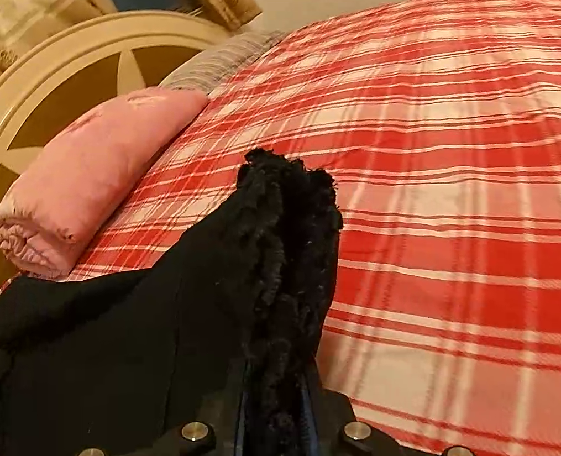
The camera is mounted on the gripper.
Input: Farther one, pixel [405, 441] or pixel [363, 166]?
Output: pixel [363, 166]
Input: Out of pixel [27, 237] and pixel [129, 133], which is closer in?
Output: pixel [27, 237]
Input: Locate the plaid bed with one point.
Output: [516, 228]
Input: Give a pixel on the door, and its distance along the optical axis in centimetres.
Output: no door visible
